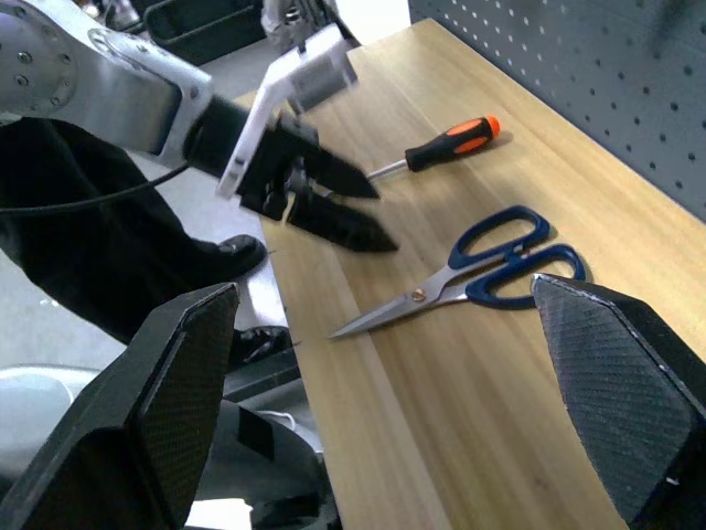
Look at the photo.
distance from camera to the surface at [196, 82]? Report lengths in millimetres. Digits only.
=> 267
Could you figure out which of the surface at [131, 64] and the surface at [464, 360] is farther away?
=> surface at [464, 360]
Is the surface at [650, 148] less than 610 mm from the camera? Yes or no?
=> yes
